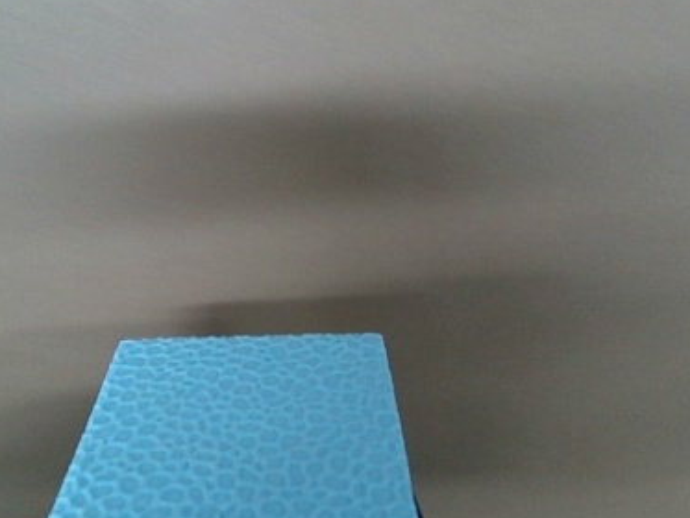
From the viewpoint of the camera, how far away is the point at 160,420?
14.3cm

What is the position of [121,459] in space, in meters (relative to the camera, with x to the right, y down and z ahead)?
(-0.042, 0.038, 0.133)

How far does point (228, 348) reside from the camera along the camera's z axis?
167 millimetres

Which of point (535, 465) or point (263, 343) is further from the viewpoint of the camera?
point (535, 465)

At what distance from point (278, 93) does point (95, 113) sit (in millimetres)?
49

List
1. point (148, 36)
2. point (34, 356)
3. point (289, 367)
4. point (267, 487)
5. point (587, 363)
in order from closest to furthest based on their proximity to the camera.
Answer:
1. point (267, 487)
2. point (289, 367)
3. point (148, 36)
4. point (34, 356)
5. point (587, 363)

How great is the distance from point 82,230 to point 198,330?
0.044m

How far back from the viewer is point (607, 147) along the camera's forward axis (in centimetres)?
21.1

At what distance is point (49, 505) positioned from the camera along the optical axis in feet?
0.718

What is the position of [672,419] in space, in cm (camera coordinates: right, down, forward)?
(10.7, 5.2, 24.3)

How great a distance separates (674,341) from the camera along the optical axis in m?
0.234

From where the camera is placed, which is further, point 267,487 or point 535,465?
point 535,465

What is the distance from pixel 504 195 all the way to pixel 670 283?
62mm

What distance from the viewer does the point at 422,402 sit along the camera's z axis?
22.6 cm

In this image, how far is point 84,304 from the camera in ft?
0.661

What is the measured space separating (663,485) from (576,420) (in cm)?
4.3

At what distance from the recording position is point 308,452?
0.446ft

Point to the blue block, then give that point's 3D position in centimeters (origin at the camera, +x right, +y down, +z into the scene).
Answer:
(226, 472), at (-2.2, 3.9, 13.1)
